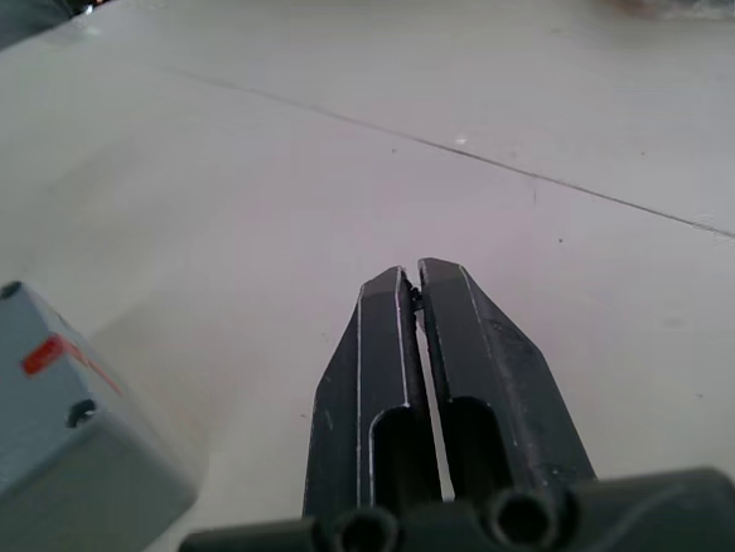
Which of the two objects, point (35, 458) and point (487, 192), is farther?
point (487, 192)

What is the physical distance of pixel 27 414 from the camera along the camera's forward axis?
114 millimetres

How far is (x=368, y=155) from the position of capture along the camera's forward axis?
0.27 meters

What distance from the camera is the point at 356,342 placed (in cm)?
7.5

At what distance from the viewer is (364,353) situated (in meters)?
0.07

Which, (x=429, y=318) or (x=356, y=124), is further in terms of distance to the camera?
(x=356, y=124)

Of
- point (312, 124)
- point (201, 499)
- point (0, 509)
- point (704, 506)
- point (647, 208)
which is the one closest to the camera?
point (704, 506)

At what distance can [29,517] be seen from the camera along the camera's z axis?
111mm

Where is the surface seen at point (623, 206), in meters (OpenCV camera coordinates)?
(0.115, -0.032, 0.220)

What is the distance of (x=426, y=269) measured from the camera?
8.9 cm

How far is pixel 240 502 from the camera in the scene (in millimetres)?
149

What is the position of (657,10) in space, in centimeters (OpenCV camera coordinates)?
(19.2, -17.5, 31.7)

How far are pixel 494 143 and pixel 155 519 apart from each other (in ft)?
0.74

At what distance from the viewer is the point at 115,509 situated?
0.422 ft

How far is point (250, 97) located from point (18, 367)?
0.27 meters

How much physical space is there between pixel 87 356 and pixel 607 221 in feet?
0.67

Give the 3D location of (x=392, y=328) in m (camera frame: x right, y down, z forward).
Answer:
(0.004, 0.008, 0.075)

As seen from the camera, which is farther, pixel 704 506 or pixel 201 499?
pixel 201 499

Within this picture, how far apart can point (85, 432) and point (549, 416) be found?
102 mm

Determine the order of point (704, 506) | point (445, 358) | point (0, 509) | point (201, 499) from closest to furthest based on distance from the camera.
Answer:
point (704, 506), point (445, 358), point (0, 509), point (201, 499)

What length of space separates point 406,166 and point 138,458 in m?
0.18

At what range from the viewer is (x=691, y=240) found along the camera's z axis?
199 mm
